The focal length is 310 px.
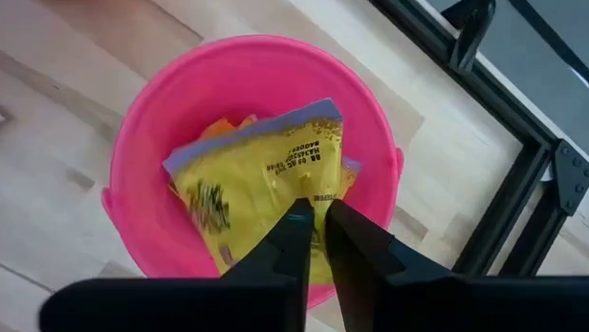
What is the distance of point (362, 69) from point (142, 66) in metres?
0.193

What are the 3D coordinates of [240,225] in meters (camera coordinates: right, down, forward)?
(-0.022, 0.025, 0.130)

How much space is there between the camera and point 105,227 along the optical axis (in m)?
0.247

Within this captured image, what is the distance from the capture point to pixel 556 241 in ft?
1.127

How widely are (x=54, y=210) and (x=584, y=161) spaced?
512 millimetres

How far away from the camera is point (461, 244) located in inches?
12.76

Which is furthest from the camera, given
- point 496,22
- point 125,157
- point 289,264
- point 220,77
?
point 496,22

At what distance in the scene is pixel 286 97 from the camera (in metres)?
0.210

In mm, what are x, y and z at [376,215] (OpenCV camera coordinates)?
(48, 29, 183)

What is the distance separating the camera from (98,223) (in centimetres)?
24.6

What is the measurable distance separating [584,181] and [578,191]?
0.016 metres

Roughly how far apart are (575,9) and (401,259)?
2.026 metres

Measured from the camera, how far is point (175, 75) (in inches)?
5.94

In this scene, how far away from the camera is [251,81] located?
0.194 m

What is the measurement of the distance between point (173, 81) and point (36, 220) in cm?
18.0

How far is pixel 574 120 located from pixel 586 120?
0.077m

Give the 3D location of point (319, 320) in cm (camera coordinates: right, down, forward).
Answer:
(2.4, 14.4, 29.2)

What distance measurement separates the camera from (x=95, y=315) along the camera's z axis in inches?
1.33

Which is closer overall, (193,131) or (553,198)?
(193,131)

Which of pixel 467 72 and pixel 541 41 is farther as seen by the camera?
pixel 541 41

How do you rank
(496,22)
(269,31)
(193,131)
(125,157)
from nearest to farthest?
1. (125,157)
2. (193,131)
3. (269,31)
4. (496,22)

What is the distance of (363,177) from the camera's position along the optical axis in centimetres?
20.0
